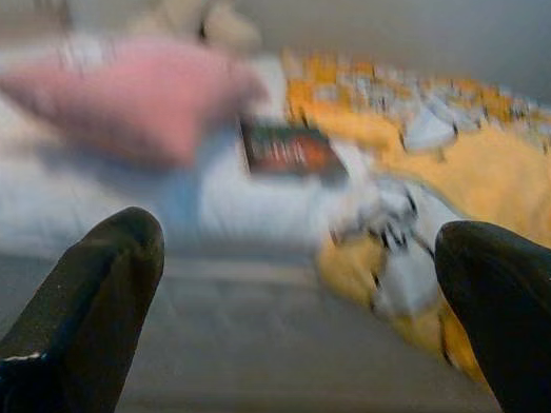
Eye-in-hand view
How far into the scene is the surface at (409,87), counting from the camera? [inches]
51.7
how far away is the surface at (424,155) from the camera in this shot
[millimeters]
652
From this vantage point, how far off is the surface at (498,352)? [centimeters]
8.2
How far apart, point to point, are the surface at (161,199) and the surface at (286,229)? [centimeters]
16.2
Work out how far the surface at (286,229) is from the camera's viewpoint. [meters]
0.554
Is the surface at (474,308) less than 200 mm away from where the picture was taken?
Yes.
